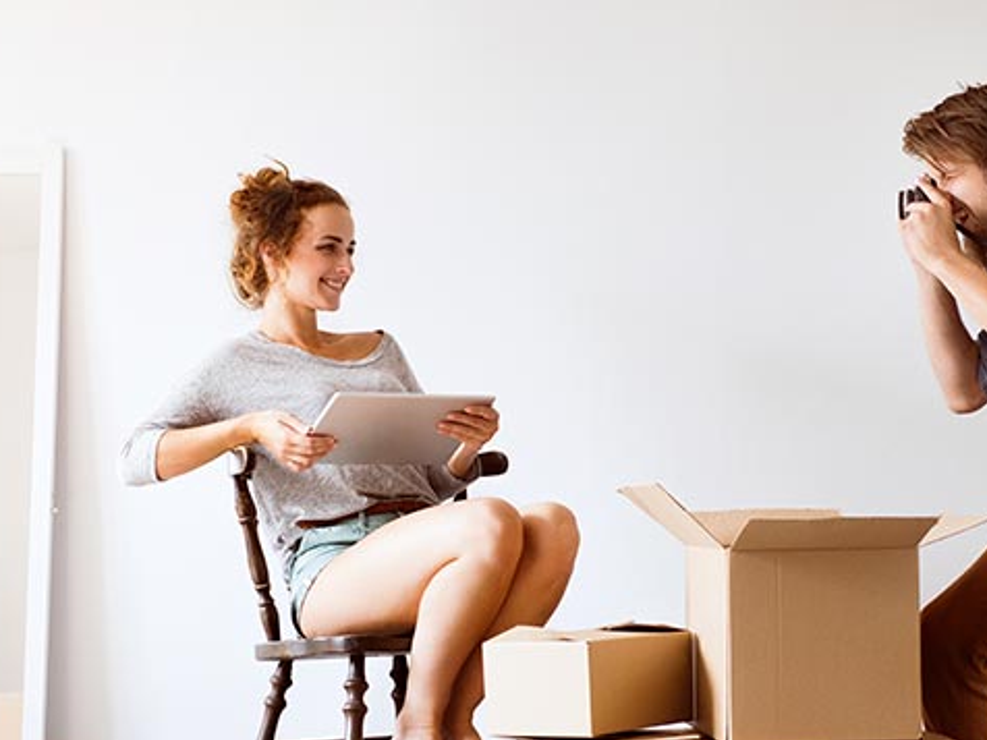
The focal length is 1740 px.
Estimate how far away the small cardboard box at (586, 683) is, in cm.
234.6
